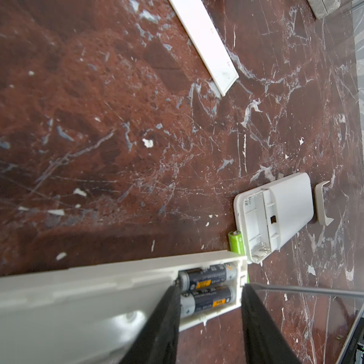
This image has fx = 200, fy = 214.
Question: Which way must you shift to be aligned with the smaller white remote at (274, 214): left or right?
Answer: Right, that's it.

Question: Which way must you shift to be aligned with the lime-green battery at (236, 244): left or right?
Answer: Right, that's it.

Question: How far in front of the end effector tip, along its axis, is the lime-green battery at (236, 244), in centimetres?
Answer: Approx. 5.6 cm.

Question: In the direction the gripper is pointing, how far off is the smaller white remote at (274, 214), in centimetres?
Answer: 8.5 cm or so.

